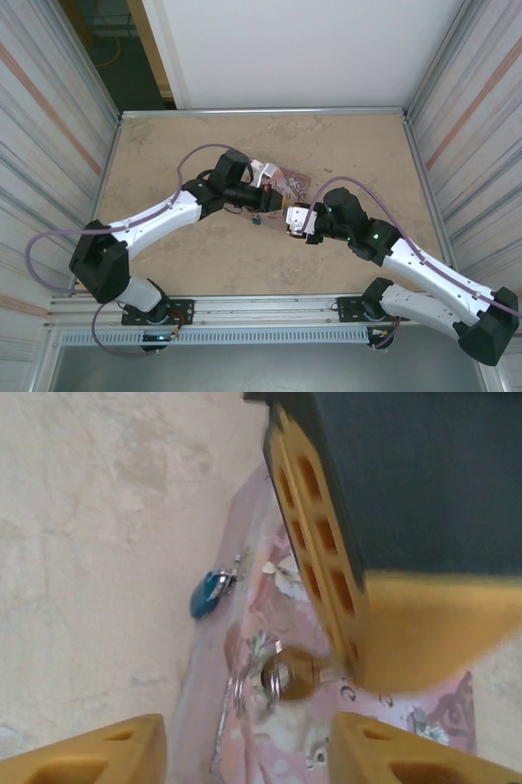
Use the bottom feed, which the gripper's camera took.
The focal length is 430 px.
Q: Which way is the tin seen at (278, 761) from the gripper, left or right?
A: right
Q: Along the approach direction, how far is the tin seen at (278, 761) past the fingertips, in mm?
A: 75 mm
